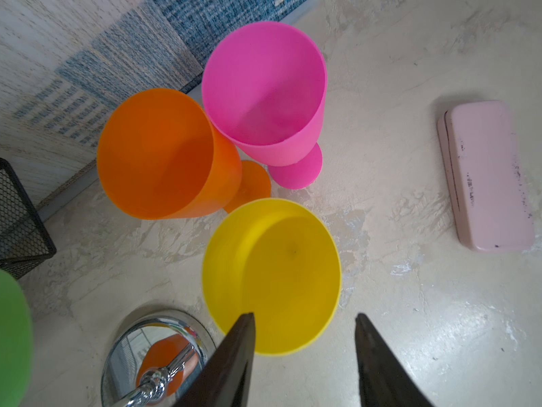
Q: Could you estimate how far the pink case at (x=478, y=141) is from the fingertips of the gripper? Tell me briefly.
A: 28.9 centimeters, roughly.
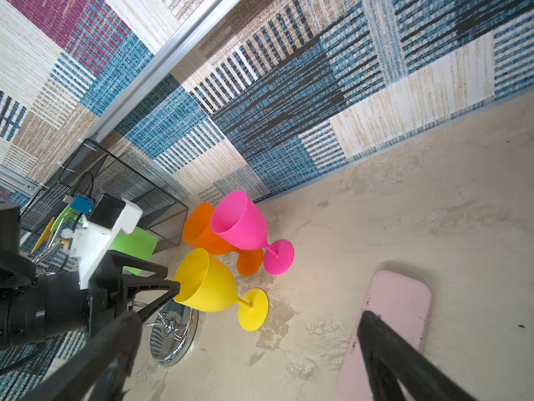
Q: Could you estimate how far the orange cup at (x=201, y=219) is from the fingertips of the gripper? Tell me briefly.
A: 39.5 centimeters, roughly.
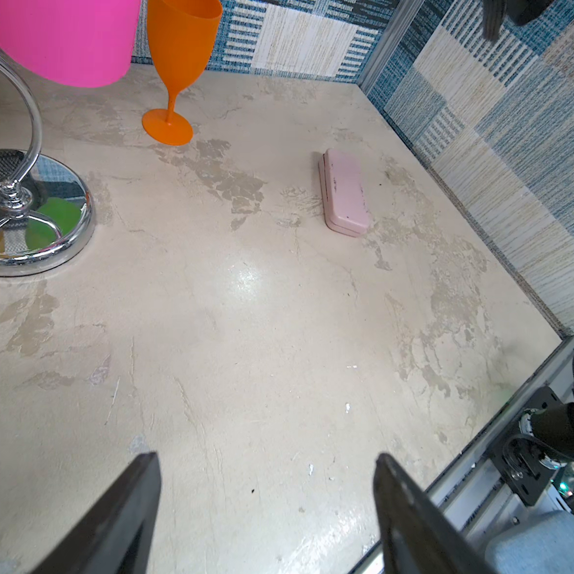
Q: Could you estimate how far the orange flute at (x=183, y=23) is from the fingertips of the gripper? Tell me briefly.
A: 41.6 centimeters, roughly.
